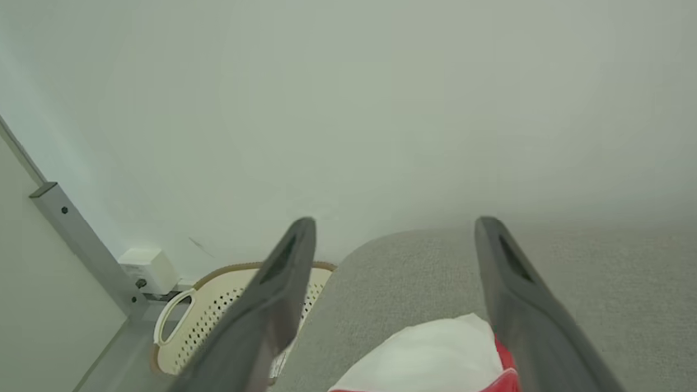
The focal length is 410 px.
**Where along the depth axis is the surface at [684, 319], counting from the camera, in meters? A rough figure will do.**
0.24 m

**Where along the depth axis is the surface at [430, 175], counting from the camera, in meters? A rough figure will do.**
0.50 m

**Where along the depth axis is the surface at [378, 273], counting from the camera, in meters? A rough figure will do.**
0.37 m

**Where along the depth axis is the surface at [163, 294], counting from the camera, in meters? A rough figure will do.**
0.77 m

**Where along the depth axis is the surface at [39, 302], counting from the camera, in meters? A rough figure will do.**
0.67 m

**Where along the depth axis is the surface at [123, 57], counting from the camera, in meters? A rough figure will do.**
0.55 m

